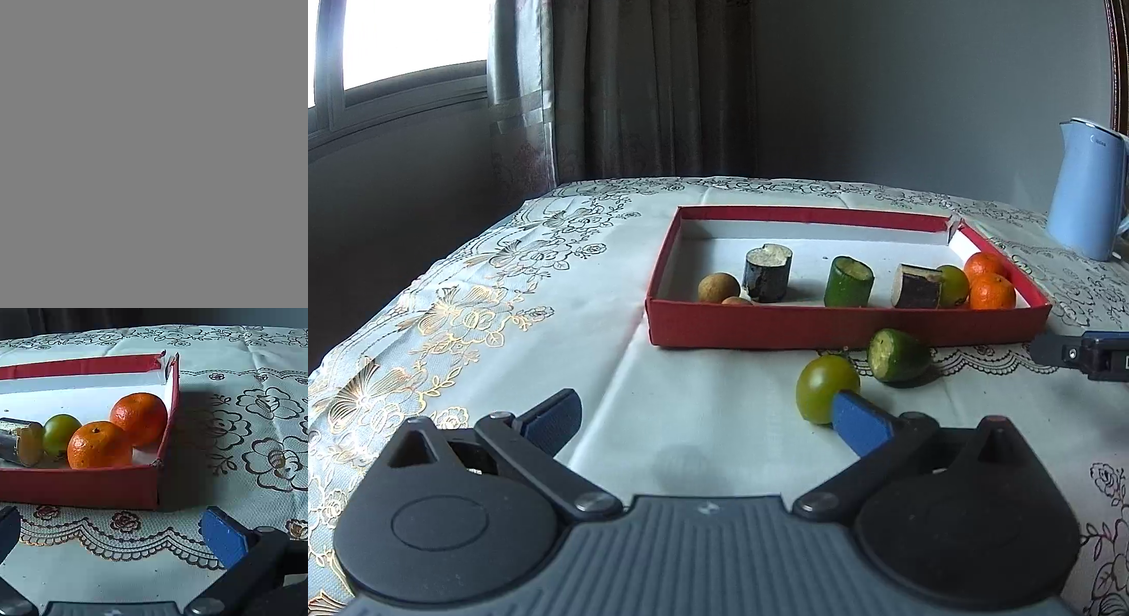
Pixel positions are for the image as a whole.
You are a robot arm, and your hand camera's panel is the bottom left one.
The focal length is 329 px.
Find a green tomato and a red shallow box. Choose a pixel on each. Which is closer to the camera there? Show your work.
Green tomato: pixel (61, 433), depth ≈ 24.1 cm
Red shallow box: pixel (10, 480), depth ≈ 20.0 cm
Depths: 20.0 < 24.1
Closer to the camera: red shallow box
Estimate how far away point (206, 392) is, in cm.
33.0
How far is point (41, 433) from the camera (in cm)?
24.6
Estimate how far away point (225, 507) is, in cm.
18.9
